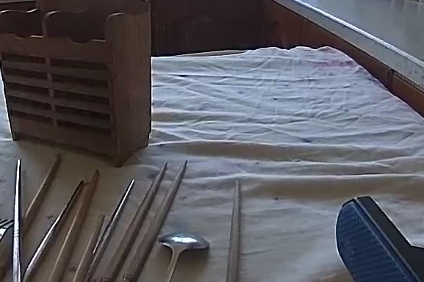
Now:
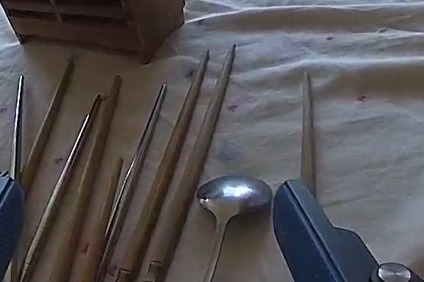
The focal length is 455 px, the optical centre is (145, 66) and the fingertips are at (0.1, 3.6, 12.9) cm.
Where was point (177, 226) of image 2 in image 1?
[142, 258]
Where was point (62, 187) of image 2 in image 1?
[54, 232]
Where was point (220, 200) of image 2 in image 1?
[174, 243]
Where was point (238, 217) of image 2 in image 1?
[186, 253]
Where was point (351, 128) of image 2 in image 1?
[267, 214]
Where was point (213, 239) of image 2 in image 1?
[169, 264]
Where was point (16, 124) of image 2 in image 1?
[17, 191]
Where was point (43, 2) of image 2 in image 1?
[45, 108]
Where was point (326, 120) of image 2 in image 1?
[249, 209]
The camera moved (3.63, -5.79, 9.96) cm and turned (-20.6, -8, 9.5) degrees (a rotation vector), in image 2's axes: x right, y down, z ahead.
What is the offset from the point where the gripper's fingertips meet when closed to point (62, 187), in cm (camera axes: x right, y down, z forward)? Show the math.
Same point in image 1: (54, 232)
Lens distortion: too large to triangulate
Depth by eye ≈ 23.7 cm
Right of the camera ≈ -4.5 cm
Down from the camera ≈ 6.6 cm
From the fingertips = (right, down, depth) - fingertips = (-4.5, 6.6, 23.7) - (0.1, 3.6, 12.9) = (-4.6, 3.0, 10.8) cm
Would closing now pinch that exact spot? no
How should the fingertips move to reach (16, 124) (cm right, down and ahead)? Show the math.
Same point in image 1: (17, 191)
Lens distortion: too large to triangulate
Depth by eye ≈ 28.2 cm
Right of the camera ≈ -8.3 cm
Down from the camera ≈ 3.7 cm
From the fingertips = (right, down, depth) - fingertips = (-8.3, 3.7, 28.2) - (0.1, 3.6, 12.9) = (-8.4, 0.1, 15.3) cm
Would closing now pinch that exact spot? no
